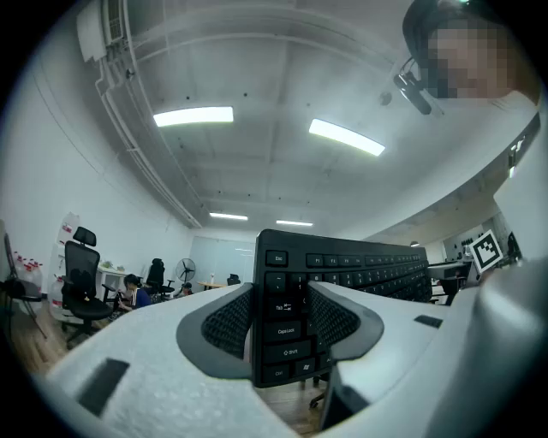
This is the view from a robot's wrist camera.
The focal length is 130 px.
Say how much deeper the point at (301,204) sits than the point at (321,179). 113cm.
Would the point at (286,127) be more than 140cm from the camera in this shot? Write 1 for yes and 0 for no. 1
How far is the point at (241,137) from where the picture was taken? 245cm.
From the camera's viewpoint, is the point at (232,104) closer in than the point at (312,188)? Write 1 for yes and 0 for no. 1
